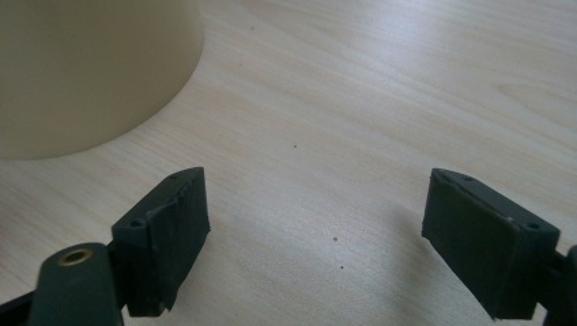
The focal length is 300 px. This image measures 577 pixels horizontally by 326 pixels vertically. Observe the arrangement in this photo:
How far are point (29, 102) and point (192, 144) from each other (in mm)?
60

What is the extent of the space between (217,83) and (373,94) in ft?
0.260

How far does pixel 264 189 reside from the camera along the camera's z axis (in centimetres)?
12.5

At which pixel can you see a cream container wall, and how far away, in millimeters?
(89, 75), 109 millimeters

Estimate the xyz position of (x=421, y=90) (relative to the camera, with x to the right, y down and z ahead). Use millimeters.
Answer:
(66, -36, 146)

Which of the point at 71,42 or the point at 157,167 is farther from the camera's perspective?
the point at 157,167

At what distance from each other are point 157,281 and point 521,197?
13.6 centimetres

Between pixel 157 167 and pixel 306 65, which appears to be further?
pixel 306 65

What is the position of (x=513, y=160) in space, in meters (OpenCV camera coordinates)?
(0.098, -0.001, 0.127)

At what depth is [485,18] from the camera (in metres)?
0.168

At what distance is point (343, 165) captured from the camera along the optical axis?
0.129m

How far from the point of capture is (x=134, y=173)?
13.0 centimetres

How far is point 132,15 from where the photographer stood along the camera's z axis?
109 millimetres

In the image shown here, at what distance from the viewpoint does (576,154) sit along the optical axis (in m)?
0.128

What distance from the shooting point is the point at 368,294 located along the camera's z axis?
105 mm

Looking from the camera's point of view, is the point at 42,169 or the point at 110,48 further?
the point at 42,169

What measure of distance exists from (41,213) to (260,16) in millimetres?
148

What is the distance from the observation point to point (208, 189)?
0.412 feet
